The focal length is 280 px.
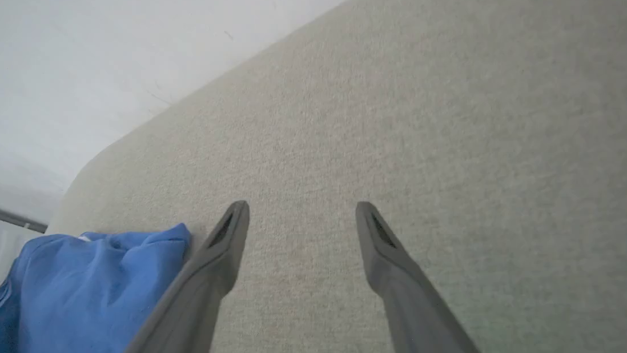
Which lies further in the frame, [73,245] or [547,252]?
[73,245]

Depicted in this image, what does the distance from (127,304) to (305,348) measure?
0.13 meters

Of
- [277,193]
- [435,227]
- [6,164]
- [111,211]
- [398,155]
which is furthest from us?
[6,164]

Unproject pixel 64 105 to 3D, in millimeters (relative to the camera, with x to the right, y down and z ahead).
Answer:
(-622, -176, 668)

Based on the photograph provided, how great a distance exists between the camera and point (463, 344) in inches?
2.27

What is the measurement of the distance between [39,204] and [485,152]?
1573mm

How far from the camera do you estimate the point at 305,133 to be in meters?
0.23

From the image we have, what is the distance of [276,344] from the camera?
0.531ft

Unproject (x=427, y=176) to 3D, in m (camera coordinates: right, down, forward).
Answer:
(0.063, 0.000, 0.159)

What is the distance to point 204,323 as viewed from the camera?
0.218ft

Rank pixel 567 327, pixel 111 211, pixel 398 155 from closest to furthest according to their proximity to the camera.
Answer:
pixel 567 327, pixel 398 155, pixel 111 211

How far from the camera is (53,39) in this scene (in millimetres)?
518

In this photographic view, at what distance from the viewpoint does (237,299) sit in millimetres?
188

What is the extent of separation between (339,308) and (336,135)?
11.6 centimetres

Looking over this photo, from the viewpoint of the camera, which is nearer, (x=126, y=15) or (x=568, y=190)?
(x=568, y=190)

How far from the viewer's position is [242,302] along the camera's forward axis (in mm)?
184

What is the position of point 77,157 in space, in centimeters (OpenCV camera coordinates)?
(-73.8, -5.8, 84.5)

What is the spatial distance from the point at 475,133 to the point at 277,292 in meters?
0.15

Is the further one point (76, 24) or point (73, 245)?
point (76, 24)

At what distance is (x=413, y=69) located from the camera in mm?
202

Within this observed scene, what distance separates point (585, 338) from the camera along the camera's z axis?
0.334 ft

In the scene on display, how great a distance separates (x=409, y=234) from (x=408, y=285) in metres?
0.08

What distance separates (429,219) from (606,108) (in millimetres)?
96
